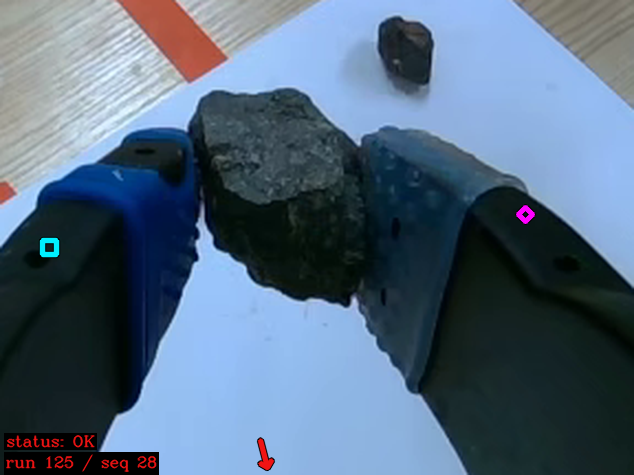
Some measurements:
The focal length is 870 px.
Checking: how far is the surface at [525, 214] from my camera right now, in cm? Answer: About 11.6 cm from the camera.
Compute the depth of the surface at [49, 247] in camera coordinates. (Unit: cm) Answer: 10.3 cm, roughly.
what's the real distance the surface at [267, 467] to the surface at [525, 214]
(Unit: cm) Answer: ~19.0 cm
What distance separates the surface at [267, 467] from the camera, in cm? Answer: Close to 28.5 cm.
